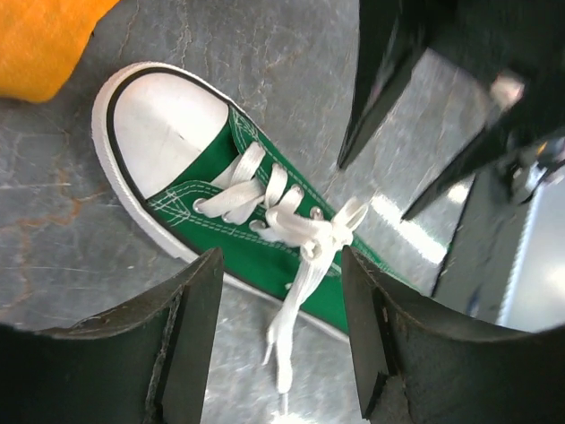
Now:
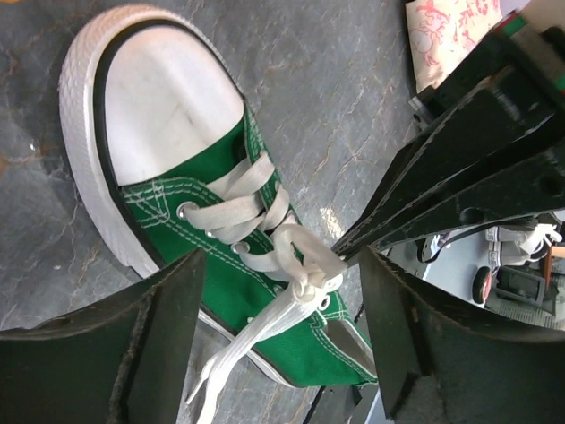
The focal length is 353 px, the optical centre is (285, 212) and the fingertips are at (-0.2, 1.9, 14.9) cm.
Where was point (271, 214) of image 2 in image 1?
[270, 192]
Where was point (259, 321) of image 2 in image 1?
[295, 286]
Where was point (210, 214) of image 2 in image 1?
[213, 203]
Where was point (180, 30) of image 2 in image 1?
[158, 72]
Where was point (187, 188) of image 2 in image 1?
[193, 188]
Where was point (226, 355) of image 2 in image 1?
[281, 321]
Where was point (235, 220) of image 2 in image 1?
[235, 203]
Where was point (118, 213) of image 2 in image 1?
[153, 220]
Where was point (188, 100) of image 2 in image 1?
[175, 122]
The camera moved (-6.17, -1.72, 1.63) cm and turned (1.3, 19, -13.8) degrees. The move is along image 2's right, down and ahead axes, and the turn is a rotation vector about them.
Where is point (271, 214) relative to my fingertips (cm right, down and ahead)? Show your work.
Same point in image 1: (270, 192)
Lens distortion: small
Corrected for the turn = (270, 192) rotated by (-1.3, -19, 13.8) degrees = (153, 181)
Shift in x = 153 - 271 = -118 px
Pixels from centre = 153 - 285 = -132 px
Depth = (focal length · move right - pixels from centre · move ahead) / shift = (353 · (-6.17) - (-132) · 1.63) / (-118) = (-2178.01 - (-215.16)) / (-118) = -1962.85 / (-118) = 16.6 cm
Right of the camera = (x - centre x) · depth / focal length = (271 - 285) · 16.6 / 353 = -0.7 cm
Down from the camera = (y - centre y) · depth / focal length = (214 - 212) · 16.6 / 353 = 0.1 cm
From the fingertips = (right, down, depth) - fingertips = (-0.7, 0.1, 16.6) - (-0.2, 1.9, 14.9) = (-0.5, -1.8, 1.7) cm
Between the fingers? no
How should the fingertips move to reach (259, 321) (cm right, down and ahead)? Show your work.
Same point in image 1: (295, 286)
Lens distortion: small
Corrected for the turn = (295, 286) rotated by (-1.3, -19, 13.8) degrees = (155, 284)
Shift in x = 155 - 259 = -104 px
Pixels from centre = 155 - 285 = -130 px
Depth = (focal length · move right - pixels from centre · move ahead) / shift = (353 · (-6.17) - (-130) · 1.63) / (-104) = (-2178.01 - (-211.9)) / (-104) = -1966.11 / (-104) = 18.9 cm
Right of the camera = (x - centre x) · depth / focal length = (259 - 285) · 18.9 / 353 = -1.4 cm
Down from the camera = (y - centre y) · depth / focal length = (321 - 212) · 18.9 / 353 = 5.8 cm
From the fingertips = (right, down, depth) - fingertips = (-1.4, 5.8, 18.9) - (-0.2, 1.9, 14.9) = (-1.2, 3.9, 4.0) cm
Between the fingers? no
